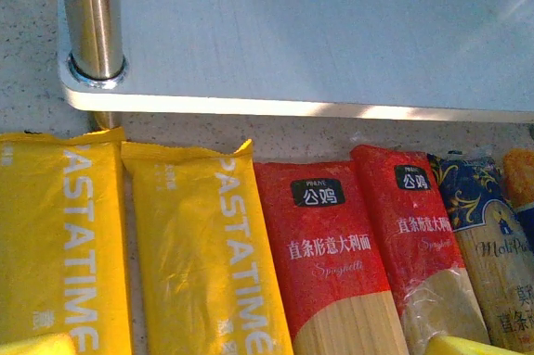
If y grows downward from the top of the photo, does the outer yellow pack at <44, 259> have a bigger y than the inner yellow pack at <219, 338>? No.
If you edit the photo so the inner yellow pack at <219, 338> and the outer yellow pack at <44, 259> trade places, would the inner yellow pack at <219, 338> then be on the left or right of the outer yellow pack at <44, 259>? Left.
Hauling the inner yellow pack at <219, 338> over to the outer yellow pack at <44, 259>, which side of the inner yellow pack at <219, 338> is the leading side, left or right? Left.
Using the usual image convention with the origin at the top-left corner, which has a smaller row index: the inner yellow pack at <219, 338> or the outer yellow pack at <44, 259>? The outer yellow pack.
